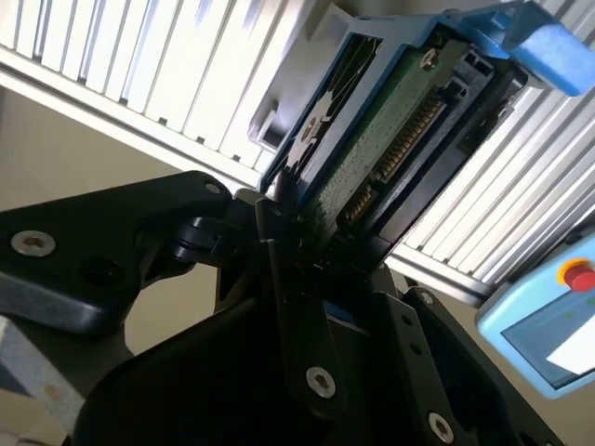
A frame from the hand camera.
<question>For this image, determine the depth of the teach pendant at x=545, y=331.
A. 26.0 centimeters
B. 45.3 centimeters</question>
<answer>B.</answer>
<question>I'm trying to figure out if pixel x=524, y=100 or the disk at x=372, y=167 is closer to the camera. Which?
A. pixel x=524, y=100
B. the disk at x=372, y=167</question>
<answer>B.</answer>
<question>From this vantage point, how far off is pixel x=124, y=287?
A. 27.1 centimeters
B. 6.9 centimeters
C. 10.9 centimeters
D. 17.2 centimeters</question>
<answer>B.</answer>
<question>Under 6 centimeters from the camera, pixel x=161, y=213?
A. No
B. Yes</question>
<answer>A.</answer>
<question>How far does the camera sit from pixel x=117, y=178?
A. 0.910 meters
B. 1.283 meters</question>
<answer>B.</answer>
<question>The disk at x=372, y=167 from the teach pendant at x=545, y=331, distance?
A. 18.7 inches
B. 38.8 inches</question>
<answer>A.</answer>
